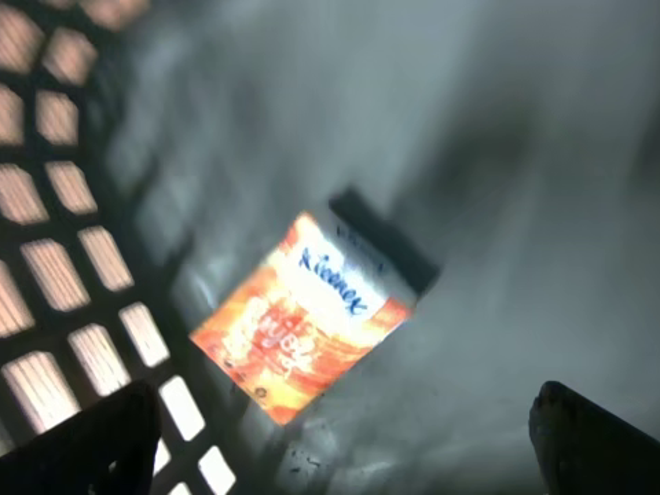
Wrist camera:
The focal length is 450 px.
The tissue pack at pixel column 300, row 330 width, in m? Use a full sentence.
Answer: To grasp the tissue pack at pixel column 300, row 330, the gripper must open about 0.050 m.
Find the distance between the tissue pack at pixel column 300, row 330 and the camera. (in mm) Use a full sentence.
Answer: The tissue pack at pixel column 300, row 330 sits 166 mm from the camera.
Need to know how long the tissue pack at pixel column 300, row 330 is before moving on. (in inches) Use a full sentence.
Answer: The estimated length of the tissue pack at pixel column 300, row 330 is 3.0 in.
